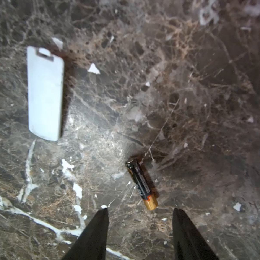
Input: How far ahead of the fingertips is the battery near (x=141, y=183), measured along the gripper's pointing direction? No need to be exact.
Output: roughly 2 cm
